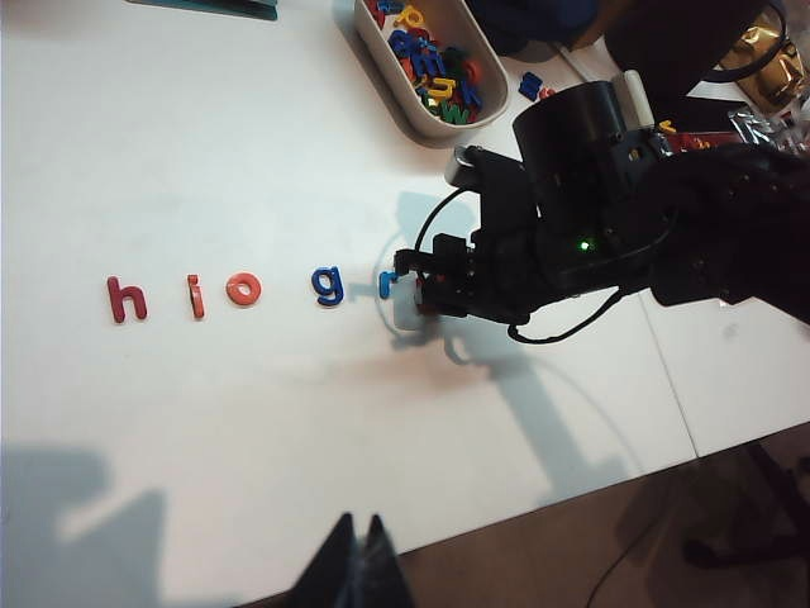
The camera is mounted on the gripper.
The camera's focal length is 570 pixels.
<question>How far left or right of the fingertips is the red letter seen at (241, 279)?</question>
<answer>Approximately 12.5 centimeters to the left.</answer>
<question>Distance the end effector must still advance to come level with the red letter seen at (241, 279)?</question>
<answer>Something like 32.3 centimeters.</answer>
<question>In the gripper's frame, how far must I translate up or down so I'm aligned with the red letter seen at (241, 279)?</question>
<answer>You'd move 11.3 centimeters down.</answer>
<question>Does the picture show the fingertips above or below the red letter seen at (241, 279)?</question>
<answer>The fingertips appear below the red letter seen at (241, 279) in the picture.</answer>
